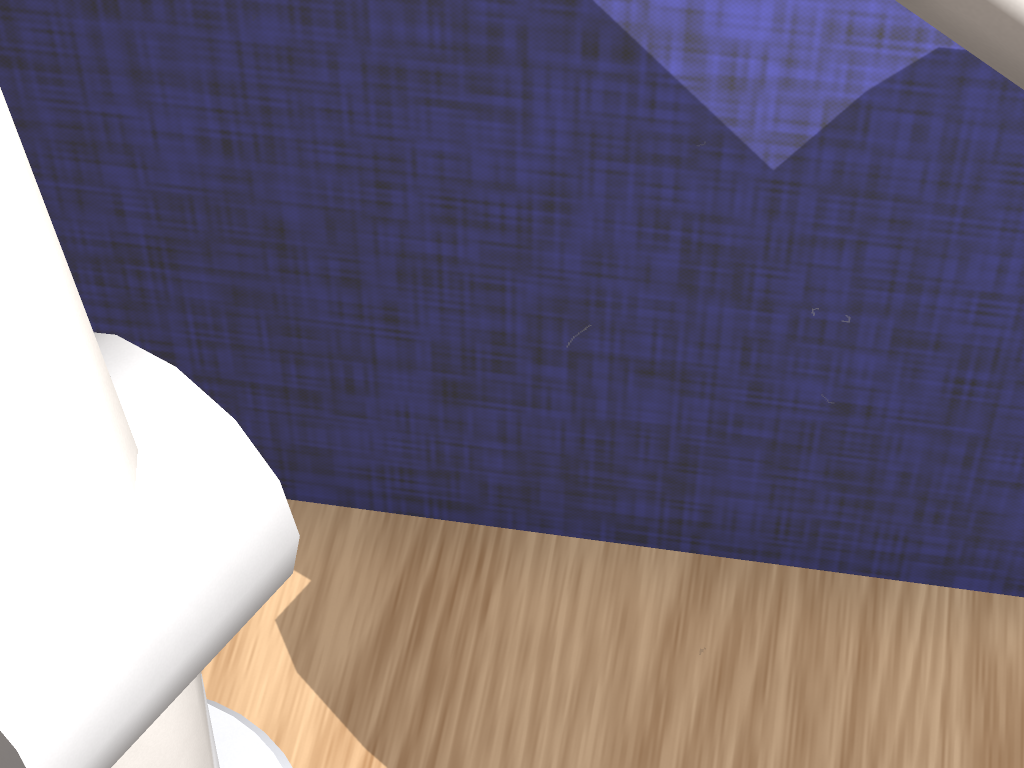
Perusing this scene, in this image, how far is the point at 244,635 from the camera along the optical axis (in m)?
0.858

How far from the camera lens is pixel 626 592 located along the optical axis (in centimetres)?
87.2

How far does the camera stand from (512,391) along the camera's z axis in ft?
2.721

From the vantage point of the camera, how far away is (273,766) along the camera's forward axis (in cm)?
77.7

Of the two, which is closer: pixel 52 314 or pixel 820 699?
pixel 52 314

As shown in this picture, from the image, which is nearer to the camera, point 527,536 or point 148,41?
point 148,41

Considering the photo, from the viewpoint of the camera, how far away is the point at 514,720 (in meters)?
0.831

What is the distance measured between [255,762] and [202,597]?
0.569 feet

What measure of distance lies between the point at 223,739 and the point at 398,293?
0.576ft

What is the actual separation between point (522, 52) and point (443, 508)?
24.8 centimetres

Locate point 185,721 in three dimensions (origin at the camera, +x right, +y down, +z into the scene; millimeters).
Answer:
(-102, 106, 673)

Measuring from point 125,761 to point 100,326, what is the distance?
237 millimetres

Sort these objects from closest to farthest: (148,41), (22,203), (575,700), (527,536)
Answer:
(22,203) < (148,41) < (575,700) < (527,536)

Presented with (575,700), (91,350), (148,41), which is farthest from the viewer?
(575,700)

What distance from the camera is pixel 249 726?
790 mm

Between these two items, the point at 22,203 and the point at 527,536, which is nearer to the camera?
the point at 22,203

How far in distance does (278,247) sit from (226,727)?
0.581ft

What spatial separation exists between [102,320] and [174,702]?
0.737 ft

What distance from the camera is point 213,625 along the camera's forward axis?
2.065ft

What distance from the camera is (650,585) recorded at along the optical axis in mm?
874

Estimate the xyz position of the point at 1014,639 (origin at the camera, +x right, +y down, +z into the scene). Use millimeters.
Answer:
(200, 102, 856)

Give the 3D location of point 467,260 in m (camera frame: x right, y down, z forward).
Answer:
(-0.016, -0.045, 0.780)

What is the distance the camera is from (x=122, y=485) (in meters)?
0.599
